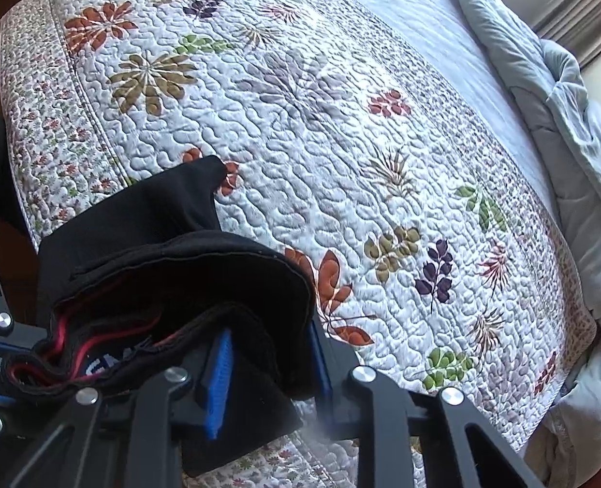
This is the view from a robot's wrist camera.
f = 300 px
How far away does the bed at (x=316, y=99) sit from the point where this was shot in m? Leave out the unit. -> 0.406
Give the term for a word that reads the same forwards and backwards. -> A palindrome
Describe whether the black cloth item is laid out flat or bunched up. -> The black cloth item is bunched up and folded over.
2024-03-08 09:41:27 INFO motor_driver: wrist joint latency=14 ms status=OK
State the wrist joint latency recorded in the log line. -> The recorded wrist joint latency is 14 ms.
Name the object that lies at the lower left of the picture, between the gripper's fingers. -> It is a piece of black fabric, possibly a garment, with red trim.
Guess how far the spot at (x=460, y=92) is from the lens. Measure in m. Leave out the unit. -> 0.533
what depth is the spot at (x=106, y=401) at
Measure in m. Leave out the unit. -> 0.062
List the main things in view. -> In view are a bed with a floral quilt, a black cloth item with red trim, some pale grey bedding and parts of a gripper.
The spot at (x=278, y=400) is how far from the camera in m? Leave out the unit. -> 0.294
